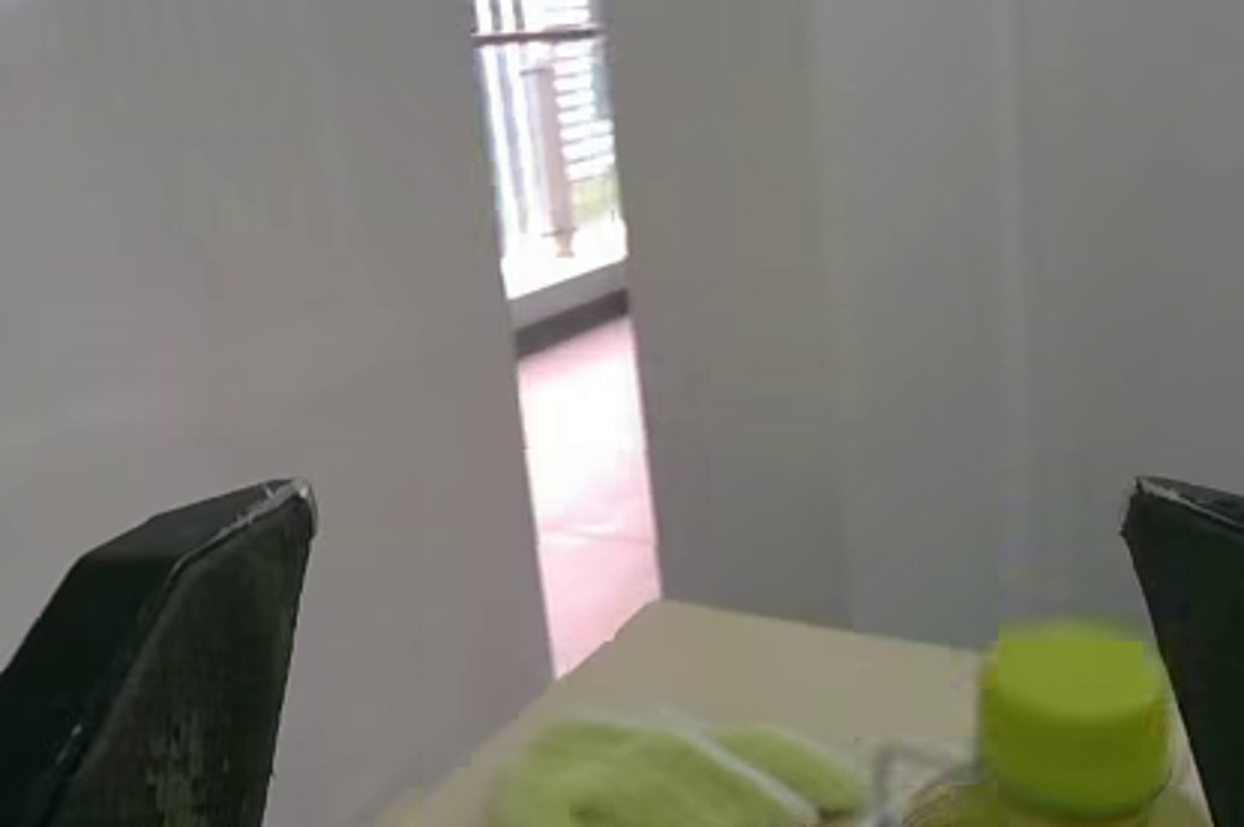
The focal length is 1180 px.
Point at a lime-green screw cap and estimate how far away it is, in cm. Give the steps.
Position in the image: (1071, 687)
Endpoints: (1073, 621), (1073, 813)
Span in pixels = 813 - 621 = 192 px
Actual span: about 3.0 cm
Distance = focal length * actual span / span in pixels = 1180 * 3.0 / 192 = 18.4 cm
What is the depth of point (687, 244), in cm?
96.8
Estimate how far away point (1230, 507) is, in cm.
8.9
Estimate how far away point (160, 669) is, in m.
0.070
